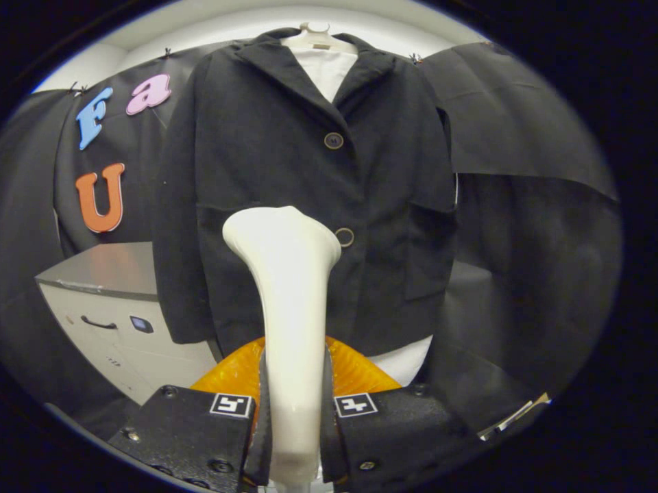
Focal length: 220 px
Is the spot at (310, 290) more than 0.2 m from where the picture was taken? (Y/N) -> N
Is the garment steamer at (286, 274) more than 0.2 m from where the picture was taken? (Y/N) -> N
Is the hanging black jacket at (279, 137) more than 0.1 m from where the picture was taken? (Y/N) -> Y
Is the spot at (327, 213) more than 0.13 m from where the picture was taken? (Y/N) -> Y
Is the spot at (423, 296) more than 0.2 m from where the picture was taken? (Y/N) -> Y
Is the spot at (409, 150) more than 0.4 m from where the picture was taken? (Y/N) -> N
